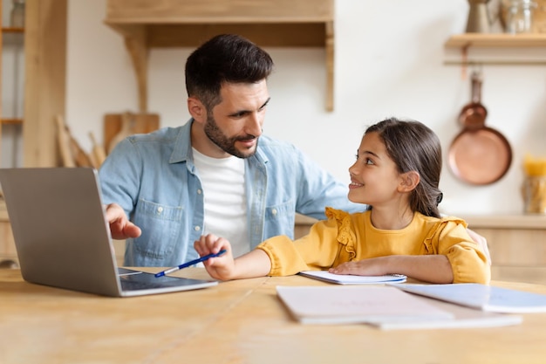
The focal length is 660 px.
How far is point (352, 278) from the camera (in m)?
1.250
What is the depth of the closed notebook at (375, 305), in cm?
89.1
